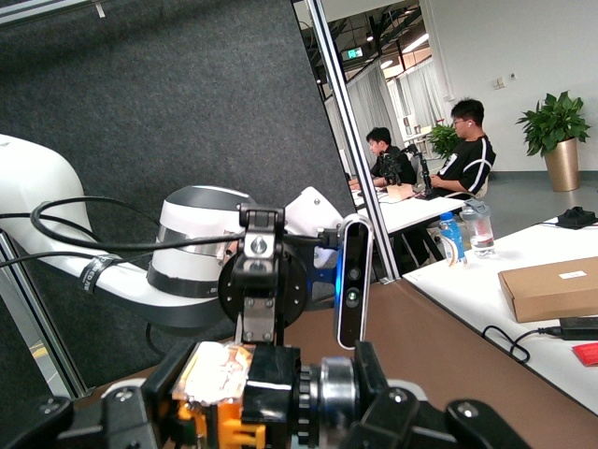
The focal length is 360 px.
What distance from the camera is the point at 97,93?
1180mm

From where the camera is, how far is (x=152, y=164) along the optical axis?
1.233 meters

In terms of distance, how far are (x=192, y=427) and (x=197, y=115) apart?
1.250 metres

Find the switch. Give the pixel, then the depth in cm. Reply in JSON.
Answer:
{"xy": [247, 392], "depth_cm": 12.5}

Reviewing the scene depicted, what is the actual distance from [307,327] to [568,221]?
1.025 meters

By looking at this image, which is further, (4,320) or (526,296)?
(4,320)

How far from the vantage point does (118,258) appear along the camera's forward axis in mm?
423

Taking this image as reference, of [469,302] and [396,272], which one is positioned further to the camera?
[396,272]

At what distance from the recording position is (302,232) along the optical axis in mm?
400

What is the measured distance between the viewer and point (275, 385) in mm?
128

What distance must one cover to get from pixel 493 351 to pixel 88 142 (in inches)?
52.26

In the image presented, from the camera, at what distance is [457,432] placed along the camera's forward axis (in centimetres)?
9.8

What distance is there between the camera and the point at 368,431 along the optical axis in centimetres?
9.0

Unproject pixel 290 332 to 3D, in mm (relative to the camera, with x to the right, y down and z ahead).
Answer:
(-37, 351, 1193)

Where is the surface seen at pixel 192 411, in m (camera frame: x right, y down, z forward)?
(-0.037, 0.062, 0.121)

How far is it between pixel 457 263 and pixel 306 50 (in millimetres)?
927

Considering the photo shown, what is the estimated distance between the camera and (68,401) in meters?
0.112

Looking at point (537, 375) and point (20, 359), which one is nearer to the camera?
point (537, 375)
